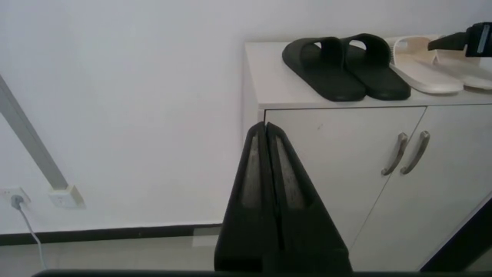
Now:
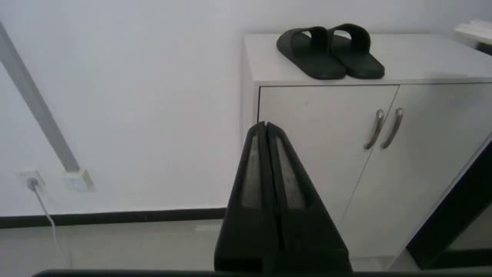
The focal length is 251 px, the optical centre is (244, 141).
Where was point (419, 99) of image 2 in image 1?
[448, 121]
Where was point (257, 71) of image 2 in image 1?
[262, 90]
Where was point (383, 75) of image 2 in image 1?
[409, 95]
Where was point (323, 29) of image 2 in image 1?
[336, 40]
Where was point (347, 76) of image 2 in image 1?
[366, 97]
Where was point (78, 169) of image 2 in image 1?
[65, 186]
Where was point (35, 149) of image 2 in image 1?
[18, 165]
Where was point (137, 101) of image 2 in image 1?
[128, 115]
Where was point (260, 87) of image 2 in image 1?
[266, 110]
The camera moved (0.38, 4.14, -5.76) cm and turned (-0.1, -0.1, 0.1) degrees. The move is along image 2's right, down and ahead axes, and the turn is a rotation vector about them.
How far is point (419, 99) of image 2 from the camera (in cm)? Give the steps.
Match in image 1: (448, 121)
Lens distortion: small
Without the rotation = (448, 121) rotated by (0.1, 0.1, -0.1) degrees = (449, 120)
Parallax in x = 449 - 419 = 30 px
Pixels from centre = 449 - 244 = 205 px
Depth = (focal length * move right - pixels from centre * move ahead) / parallax = (251 * 0.38 - 205 * (-5.76)) / 30 = (95.38 - (-1180.8)) / 30 = 1276.18 / 30 = 42.5 cm
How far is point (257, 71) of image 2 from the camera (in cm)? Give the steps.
Match in image 1: (262, 90)
Lens distortion: small
Without the rotation = (262, 90) rotated by (0.1, 0.1, -0.1) degrees = (262, 90)
Parallax in y = 90 - 71 = 19 px
Pixels from centre = 90 - 141 = -51 px
Depth = (focal length * move down - pixels from centre * move ahead) / parallax = (251 * 4.14 - (-51) * (-5.76)) / 19 = (1039.14 - 293.76) / 19 = 745.38 / 19 = 39.2 cm
